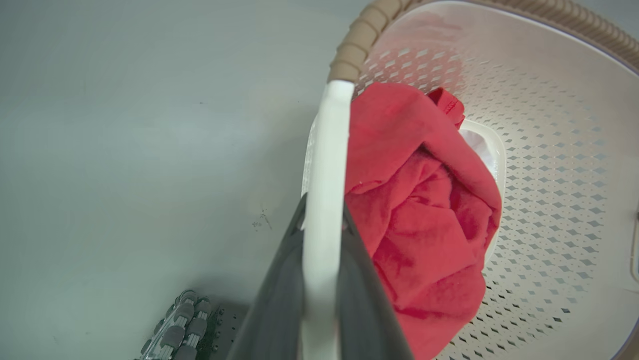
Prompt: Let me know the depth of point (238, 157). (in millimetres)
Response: 374

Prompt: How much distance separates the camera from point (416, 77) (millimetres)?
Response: 169

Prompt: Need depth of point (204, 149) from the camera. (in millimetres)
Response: 353

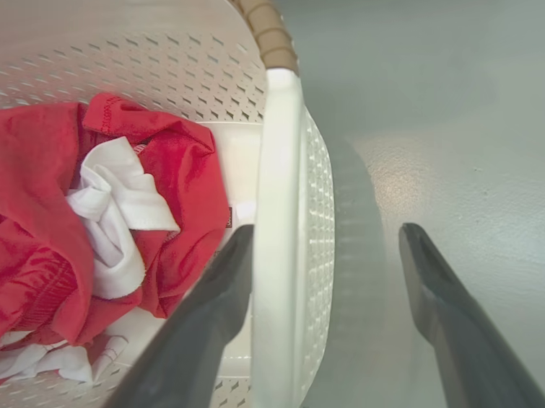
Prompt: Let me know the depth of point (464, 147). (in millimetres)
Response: 209

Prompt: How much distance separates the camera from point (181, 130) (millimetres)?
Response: 255

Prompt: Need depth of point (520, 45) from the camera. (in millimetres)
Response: 200

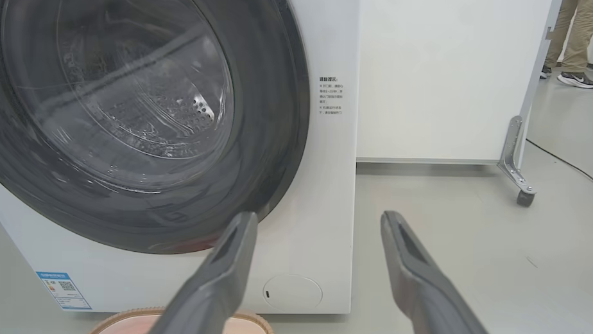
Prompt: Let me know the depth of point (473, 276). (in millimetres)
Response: 660

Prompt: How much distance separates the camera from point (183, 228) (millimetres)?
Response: 477

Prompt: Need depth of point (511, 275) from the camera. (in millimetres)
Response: 647

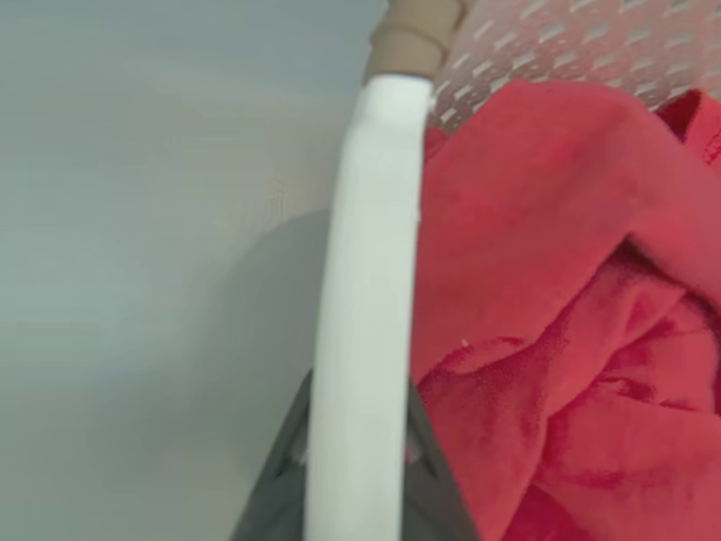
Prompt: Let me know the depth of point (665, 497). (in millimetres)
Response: 120

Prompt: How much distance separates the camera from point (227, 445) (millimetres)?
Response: 226

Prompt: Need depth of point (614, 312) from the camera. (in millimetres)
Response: 123

